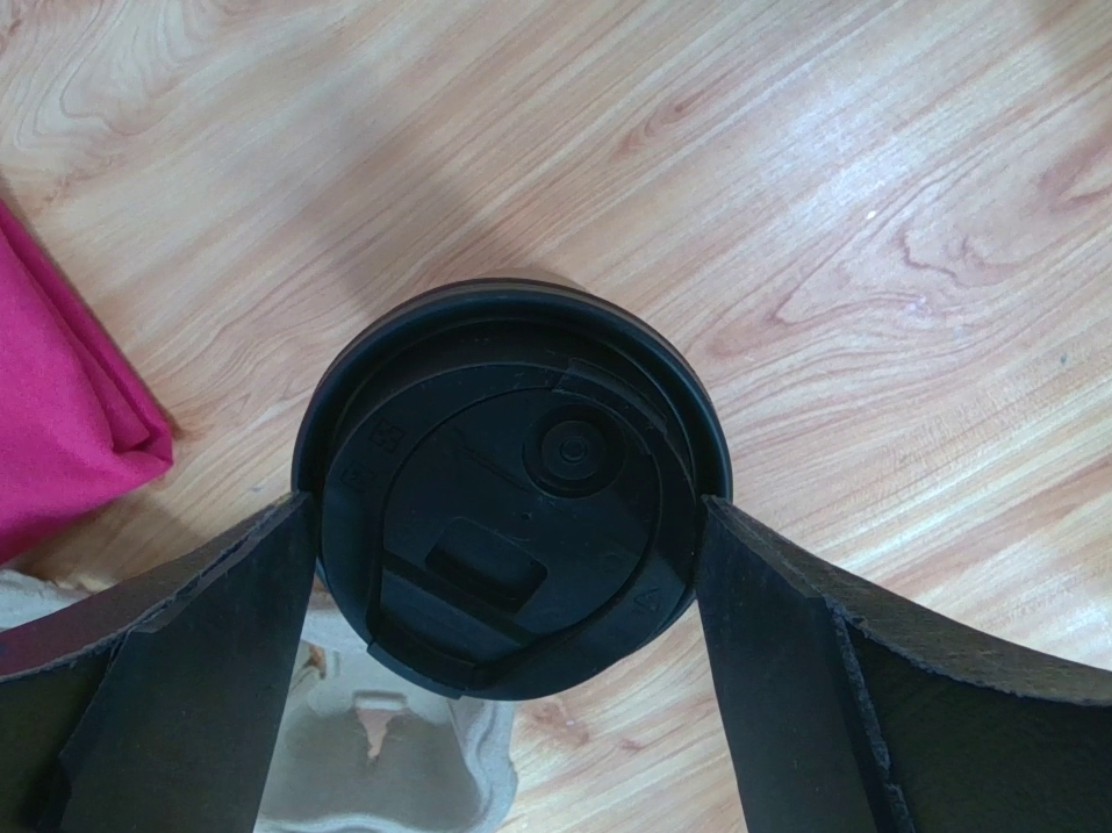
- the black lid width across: 8.1 centimetres
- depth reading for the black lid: 13.3 centimetres
